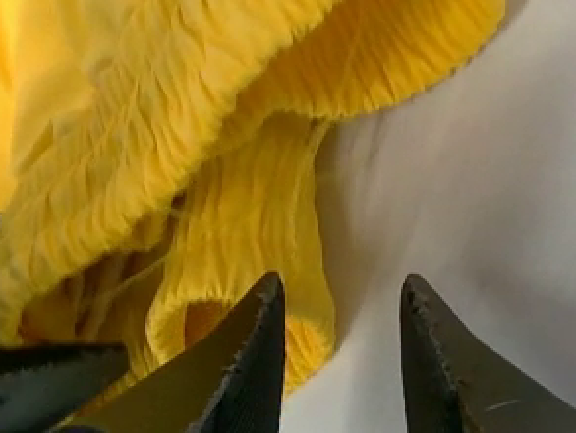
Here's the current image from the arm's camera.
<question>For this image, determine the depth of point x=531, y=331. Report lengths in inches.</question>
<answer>5.9 inches.</answer>
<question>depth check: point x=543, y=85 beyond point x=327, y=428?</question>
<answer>Nope.</answer>
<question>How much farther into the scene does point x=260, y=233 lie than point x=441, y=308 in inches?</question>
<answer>1.5 inches.</answer>
